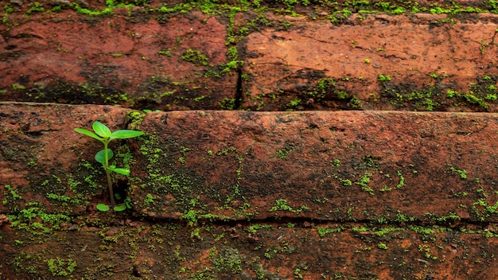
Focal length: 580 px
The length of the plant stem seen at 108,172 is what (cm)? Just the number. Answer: 3.9
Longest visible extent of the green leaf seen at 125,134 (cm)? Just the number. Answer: 1.9
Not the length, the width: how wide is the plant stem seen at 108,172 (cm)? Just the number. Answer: 0.2
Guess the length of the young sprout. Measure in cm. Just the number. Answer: 5.0
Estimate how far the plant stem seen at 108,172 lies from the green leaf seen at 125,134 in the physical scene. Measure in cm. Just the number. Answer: 2.5
